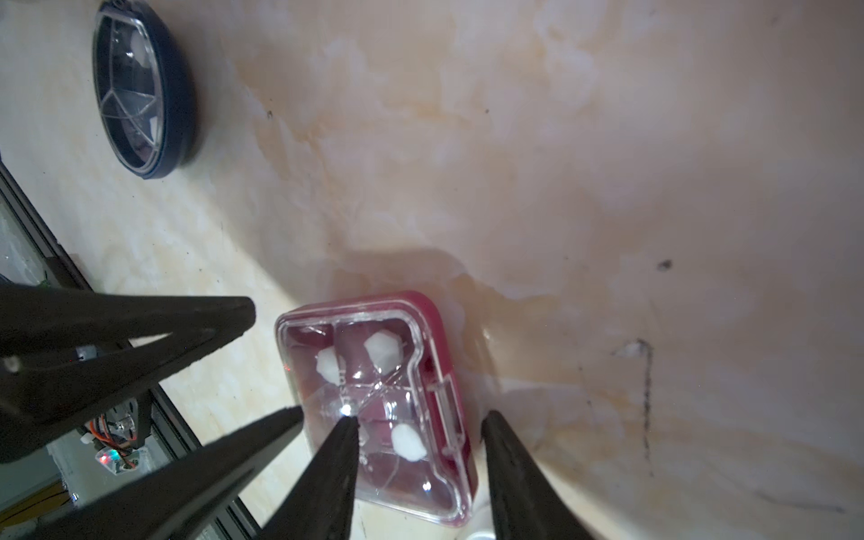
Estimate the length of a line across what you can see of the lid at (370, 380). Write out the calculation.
Real size ≈ 7.0 cm
Opposite edges: (352, 300), (401, 510)
Apparent size = √((401 - 352)² + (510 - 300)²) = 216 px
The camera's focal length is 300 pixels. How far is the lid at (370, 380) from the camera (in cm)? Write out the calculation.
Depth = focal length · real size / apparent size = 300 · 7.0 / 216 = 9.7 cm
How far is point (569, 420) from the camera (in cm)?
8.7
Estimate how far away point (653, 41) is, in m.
0.06
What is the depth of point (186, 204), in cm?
16.6
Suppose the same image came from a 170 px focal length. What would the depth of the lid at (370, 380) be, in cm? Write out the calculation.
Depth = focal length · real size / apparent size = 170 · 7.0 / 216 = 5.5 cm
